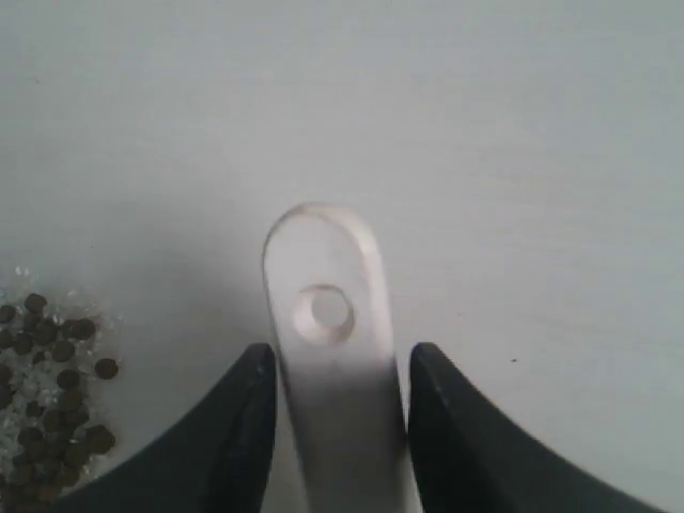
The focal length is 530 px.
> Compared to point (539, 367), how much farther from the lens is point (37, 215)?
[A] 5.1 inches [B] 10.4 inches [C] 21.2 inches [D] 2.5 inches
[D] 2.5 inches
> Give me the depth of point (75, 42).
[A] 9.0 inches [B] 4.4 inches [C] 2.2 inches [D] 1.1 inches
[A] 9.0 inches
> What's the z-distance of point (302, 229) from the camera?
[A] 2.7 inches [B] 1.3 inches [C] 1.8 inches [D] 4.0 inches
[D] 4.0 inches
> Which one is more in the foreground, point (203, 142) or point (674, 124)?
[A] point (203, 142) [B] point (674, 124)
[B] point (674, 124)
> How far is point (44, 188) from where the picture was taken?
[A] 16.5 inches [B] 8.9 inches
[B] 8.9 inches
> Give an estimate of the distance between point (37, 215) and point (44, 188).
0.5 inches
